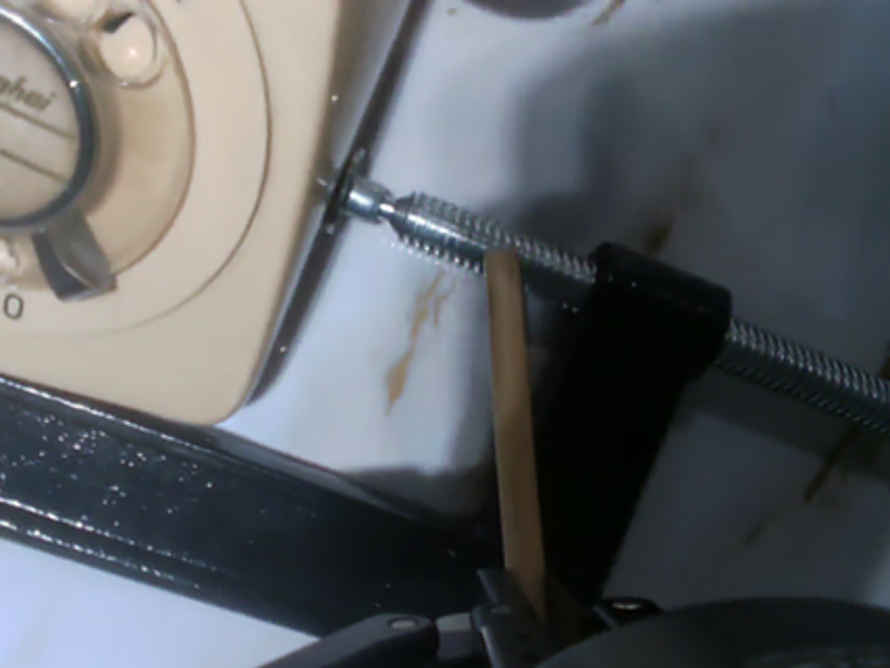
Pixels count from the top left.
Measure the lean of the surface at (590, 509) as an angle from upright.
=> 86°
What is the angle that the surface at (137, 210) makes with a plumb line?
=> 60°
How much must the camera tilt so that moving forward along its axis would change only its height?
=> 10°
